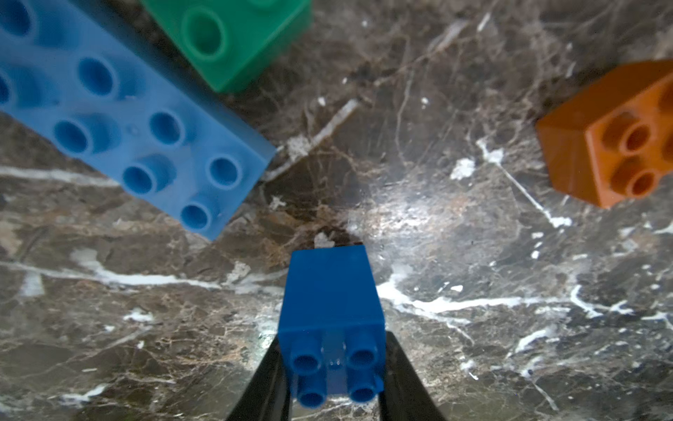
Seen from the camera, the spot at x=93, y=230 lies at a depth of 9 cm.
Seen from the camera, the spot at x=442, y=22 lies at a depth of 7 cm.
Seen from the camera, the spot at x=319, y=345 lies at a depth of 7 cm.
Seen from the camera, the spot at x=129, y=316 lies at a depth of 11 cm.
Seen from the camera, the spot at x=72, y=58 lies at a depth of 5 cm.
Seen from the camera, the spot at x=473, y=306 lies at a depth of 12 cm.
